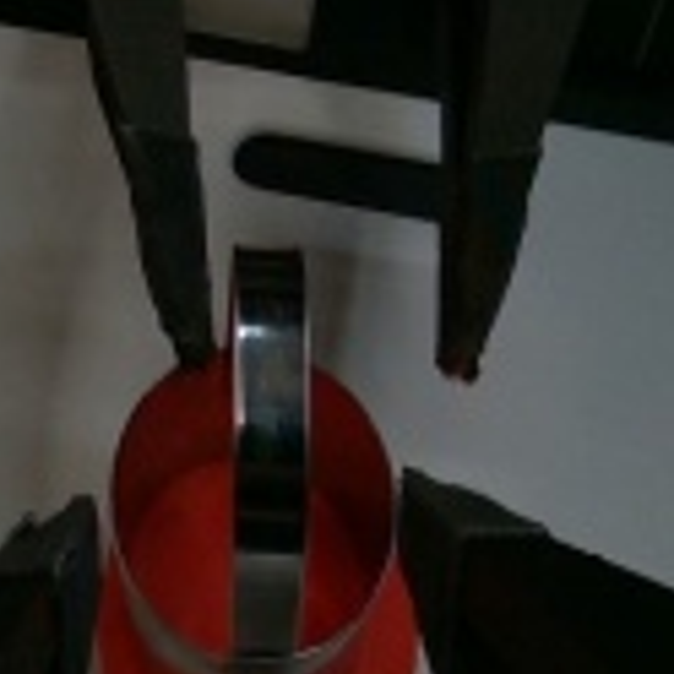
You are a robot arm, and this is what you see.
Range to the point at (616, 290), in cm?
approximately 28.2 centimetres
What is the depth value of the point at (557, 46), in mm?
approximately 158 millimetres
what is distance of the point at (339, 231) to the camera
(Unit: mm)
approximately 278 millimetres
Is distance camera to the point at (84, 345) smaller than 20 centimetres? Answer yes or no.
no
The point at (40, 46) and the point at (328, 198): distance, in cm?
approximately 11.6 centimetres
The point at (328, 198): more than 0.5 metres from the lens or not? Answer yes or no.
no
